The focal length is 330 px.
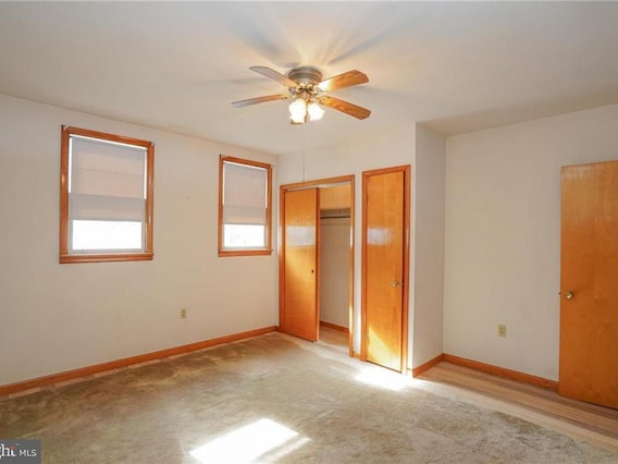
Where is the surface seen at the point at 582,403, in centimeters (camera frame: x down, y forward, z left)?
(146, 282, -234)

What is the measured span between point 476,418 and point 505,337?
1176 millimetres

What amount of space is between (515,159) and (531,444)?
252cm

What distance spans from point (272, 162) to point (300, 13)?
3226mm

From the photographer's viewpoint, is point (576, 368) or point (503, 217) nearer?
point (576, 368)

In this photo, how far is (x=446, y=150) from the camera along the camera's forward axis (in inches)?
151

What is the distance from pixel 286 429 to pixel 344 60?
8.53 feet

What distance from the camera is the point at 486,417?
2.59 meters

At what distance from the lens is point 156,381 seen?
10.6 feet

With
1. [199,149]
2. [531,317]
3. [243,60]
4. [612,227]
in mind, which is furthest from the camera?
[199,149]

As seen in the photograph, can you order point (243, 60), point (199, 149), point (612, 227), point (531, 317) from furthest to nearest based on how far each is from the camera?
point (199, 149) → point (531, 317) → point (612, 227) → point (243, 60)

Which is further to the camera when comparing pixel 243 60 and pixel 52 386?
pixel 52 386

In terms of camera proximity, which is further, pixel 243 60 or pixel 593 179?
pixel 593 179

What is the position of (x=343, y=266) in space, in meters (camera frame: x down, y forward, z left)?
(0.52, 5.05, -0.52)

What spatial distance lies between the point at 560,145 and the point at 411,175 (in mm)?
1370

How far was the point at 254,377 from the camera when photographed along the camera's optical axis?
3330mm

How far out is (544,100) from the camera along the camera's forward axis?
9.10ft

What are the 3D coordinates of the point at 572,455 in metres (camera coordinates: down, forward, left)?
(1.44, 2.13, -1.70)

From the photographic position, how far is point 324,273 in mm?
5313

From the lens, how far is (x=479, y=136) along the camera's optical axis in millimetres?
3609

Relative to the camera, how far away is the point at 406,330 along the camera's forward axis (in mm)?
3448

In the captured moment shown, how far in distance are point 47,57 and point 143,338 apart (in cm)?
276

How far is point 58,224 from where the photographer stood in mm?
3179
